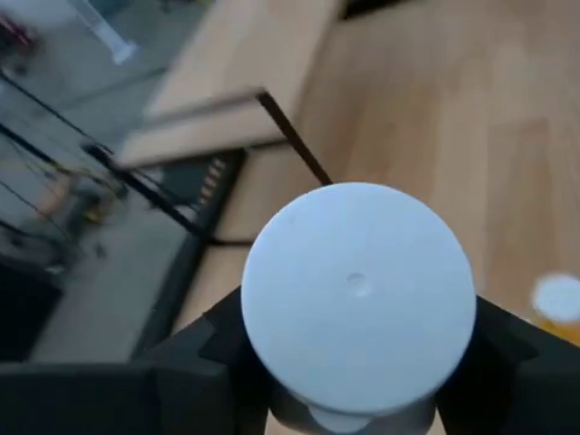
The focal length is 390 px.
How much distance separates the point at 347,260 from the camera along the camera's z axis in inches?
2.55

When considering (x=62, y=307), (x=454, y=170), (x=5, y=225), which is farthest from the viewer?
(x=5, y=225)

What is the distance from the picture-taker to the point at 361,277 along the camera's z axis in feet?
0.208

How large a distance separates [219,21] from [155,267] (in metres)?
1.653

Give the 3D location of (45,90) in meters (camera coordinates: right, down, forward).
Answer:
(-2.590, -1.352, 4.271)

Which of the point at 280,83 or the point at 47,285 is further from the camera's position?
the point at 47,285

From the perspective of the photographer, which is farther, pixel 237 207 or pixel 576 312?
pixel 237 207

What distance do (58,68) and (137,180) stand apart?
5.027 meters

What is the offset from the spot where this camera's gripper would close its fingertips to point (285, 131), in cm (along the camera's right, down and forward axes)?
(-1.8, -7.6, 14.4)

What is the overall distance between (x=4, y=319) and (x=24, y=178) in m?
1.512

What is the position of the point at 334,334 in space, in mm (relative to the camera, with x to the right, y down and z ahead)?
(7, 18, 61)

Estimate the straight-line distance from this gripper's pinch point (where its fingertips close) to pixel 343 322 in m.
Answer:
0.048

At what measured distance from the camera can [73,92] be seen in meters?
4.252

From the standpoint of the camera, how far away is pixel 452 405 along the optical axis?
80mm

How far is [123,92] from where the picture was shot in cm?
357.0

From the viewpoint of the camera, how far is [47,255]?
2.539 m

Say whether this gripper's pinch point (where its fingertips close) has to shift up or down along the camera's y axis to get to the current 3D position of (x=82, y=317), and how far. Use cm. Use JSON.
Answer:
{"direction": "down", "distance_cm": 47.8}

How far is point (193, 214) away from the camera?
0.468 metres

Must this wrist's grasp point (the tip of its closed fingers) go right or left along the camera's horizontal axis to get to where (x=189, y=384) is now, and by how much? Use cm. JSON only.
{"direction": "left", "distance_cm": 2.8}

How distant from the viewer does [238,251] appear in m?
0.435

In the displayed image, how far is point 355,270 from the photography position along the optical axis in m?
0.064

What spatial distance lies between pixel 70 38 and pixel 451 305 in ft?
18.743

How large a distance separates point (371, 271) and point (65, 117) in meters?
4.532

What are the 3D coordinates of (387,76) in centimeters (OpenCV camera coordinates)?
(11.9, -17.1, 47.2)

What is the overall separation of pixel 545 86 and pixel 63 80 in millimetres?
5107

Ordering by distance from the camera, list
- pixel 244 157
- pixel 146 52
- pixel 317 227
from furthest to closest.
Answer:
pixel 146 52, pixel 244 157, pixel 317 227

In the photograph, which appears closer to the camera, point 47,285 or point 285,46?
point 285,46
